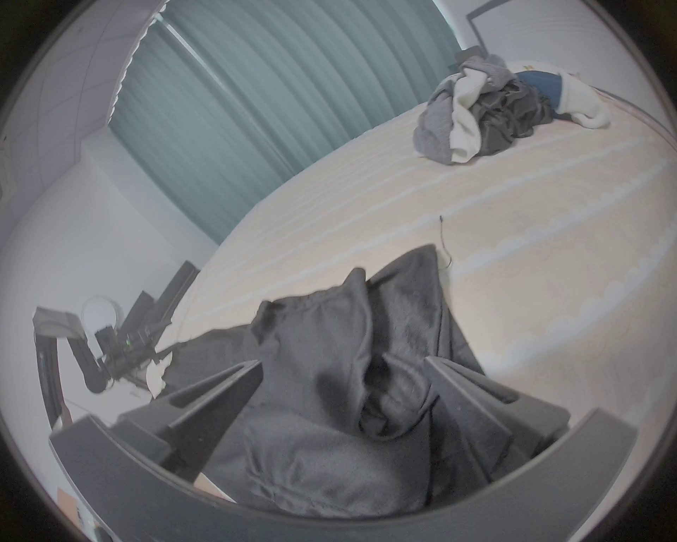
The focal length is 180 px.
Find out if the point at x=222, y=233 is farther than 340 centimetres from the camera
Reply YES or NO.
NO
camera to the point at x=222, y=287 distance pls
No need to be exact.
roughly 48 centimetres
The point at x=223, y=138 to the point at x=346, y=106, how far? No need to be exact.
roughly 117 centimetres
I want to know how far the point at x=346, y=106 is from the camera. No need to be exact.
roughly 110 centimetres
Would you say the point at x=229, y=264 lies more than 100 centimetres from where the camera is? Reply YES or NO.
NO
